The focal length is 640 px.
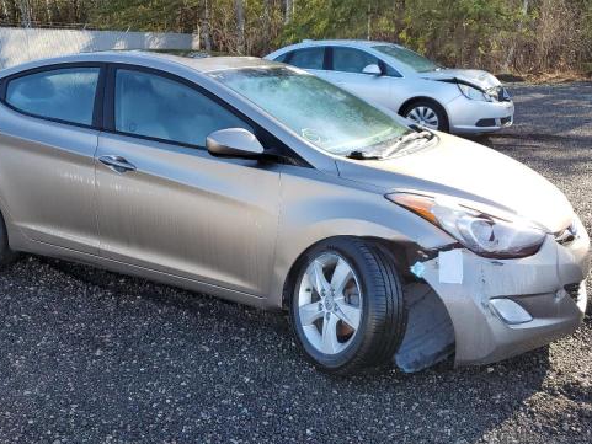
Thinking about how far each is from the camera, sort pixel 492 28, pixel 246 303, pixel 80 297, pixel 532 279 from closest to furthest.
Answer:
pixel 532 279, pixel 246 303, pixel 80 297, pixel 492 28

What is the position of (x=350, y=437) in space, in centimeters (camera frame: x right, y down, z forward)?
(23, 93, 279)

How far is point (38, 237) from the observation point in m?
4.15

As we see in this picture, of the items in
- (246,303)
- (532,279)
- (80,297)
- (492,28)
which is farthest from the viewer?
(492,28)

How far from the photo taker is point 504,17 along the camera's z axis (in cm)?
2062

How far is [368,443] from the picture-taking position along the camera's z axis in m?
2.75

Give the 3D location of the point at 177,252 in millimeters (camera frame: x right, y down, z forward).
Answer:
(-672, 175, 3646)

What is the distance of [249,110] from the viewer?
3.51 m

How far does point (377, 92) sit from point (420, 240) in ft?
23.6

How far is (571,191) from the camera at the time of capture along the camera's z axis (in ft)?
22.8

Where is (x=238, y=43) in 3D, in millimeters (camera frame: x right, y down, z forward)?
(-2461, -7582, 27219)

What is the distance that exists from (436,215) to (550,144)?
7.67 metres

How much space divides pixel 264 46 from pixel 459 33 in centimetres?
920

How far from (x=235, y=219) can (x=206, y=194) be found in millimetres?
224

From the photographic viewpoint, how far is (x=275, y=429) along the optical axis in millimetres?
2827

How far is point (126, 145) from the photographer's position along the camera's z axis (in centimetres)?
376

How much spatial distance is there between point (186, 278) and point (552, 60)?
2228 centimetres

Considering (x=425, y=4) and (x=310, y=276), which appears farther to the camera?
(x=425, y=4)

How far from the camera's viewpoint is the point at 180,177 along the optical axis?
3.57 m

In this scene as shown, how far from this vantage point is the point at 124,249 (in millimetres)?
3834

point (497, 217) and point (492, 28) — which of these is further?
point (492, 28)

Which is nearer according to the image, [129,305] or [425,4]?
[129,305]

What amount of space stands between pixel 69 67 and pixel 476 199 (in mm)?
2692
